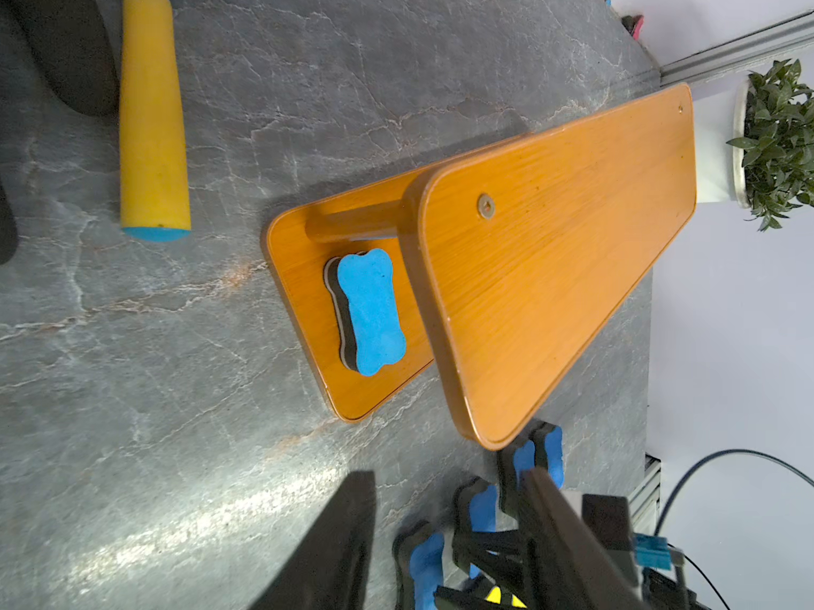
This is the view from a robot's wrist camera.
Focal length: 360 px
what's the forward distance to the blue eraser near 359,274 from the fingertips along the approach axis
Answer:
13.4 cm
camera to the yellow handle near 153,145 distance pls
Answer:
15.5 cm
which way to nudge the arm for the yellow handle, left or right
Answer:
Left
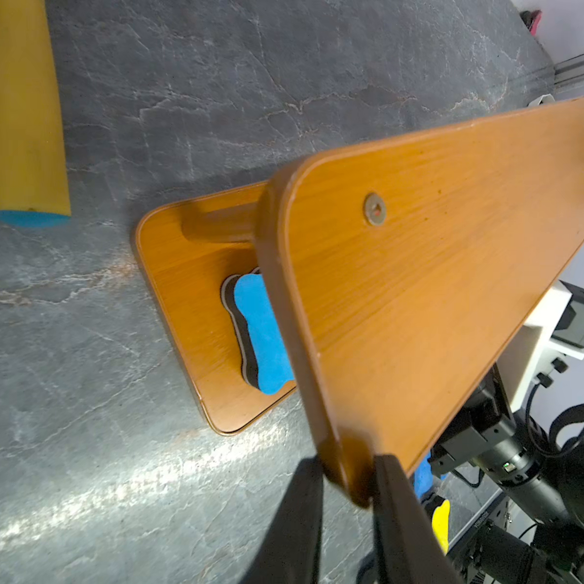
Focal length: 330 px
what's the forward distance to the yellow handle near 21,108 from the fingertips along the approach axis
Answer:
7.9 cm
which way to nudge the arm for the yellow handle near 21,108, left or right
Answer:
Left
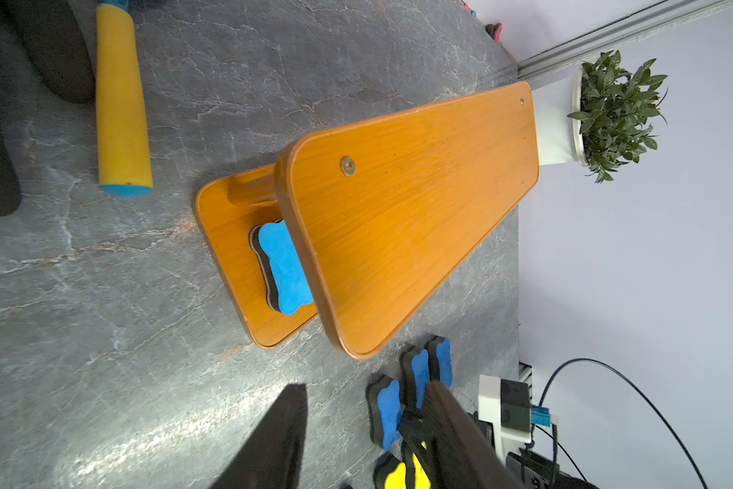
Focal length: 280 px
what's the forward distance to the yellow handle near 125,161 from the fingertips along the approach axis
Answer:
10.0 cm
which way to nudge the arm for the yellow handle, left or right
Answer:
Left
